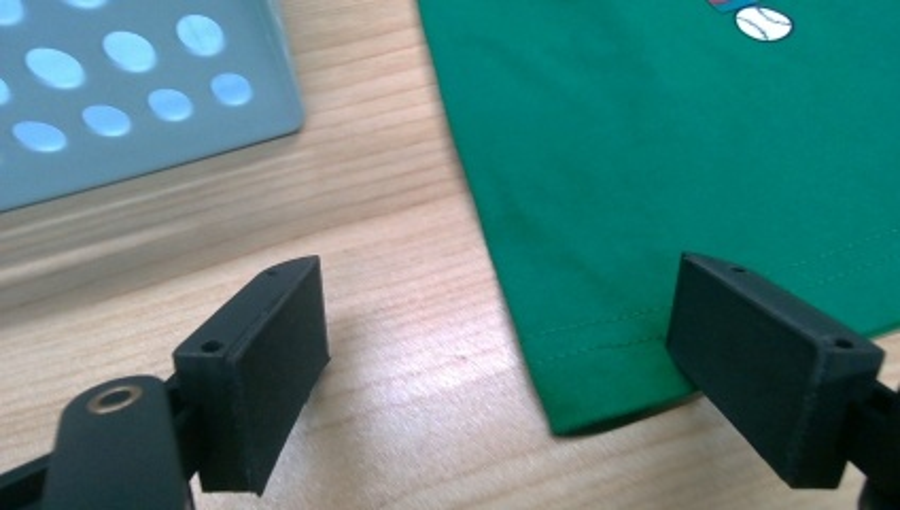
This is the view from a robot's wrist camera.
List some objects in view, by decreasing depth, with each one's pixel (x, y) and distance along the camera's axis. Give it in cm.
1. green shirt: [599, 143]; 13.2 cm
2. gray plastic basket: [94, 92]; 10.5 cm

